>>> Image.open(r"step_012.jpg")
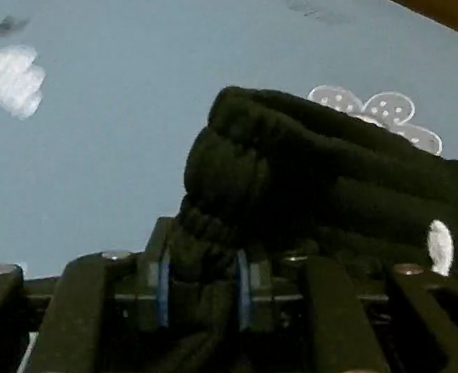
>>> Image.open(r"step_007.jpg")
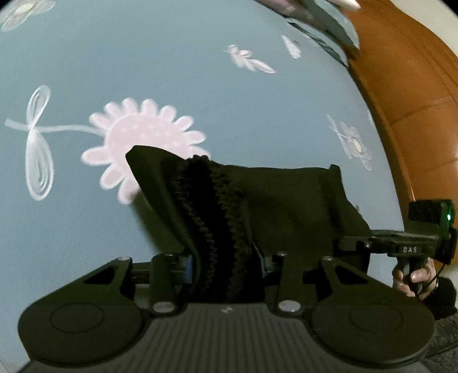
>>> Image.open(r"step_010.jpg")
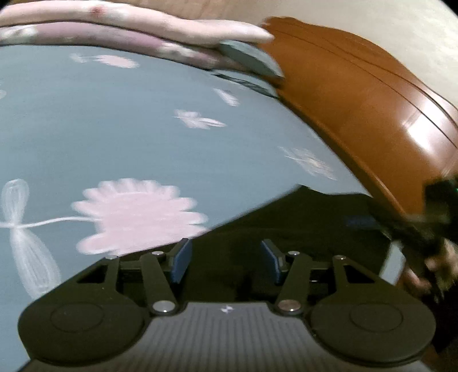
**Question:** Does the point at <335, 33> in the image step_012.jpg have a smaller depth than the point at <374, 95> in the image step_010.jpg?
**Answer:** Yes.

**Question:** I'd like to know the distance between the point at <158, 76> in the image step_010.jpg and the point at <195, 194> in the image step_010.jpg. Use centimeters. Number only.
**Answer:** 48.9

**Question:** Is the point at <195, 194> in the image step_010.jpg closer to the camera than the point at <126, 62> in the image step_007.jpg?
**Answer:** No.

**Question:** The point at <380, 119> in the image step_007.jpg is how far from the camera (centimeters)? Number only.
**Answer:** 72.4

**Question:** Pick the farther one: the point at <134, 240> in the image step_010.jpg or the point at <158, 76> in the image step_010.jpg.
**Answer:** point at <158, 76> in the image step_010.jpg

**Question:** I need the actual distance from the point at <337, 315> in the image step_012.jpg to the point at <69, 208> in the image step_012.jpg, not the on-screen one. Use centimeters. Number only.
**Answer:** 33.6

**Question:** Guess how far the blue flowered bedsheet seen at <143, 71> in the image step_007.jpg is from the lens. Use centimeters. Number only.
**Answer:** 21.6

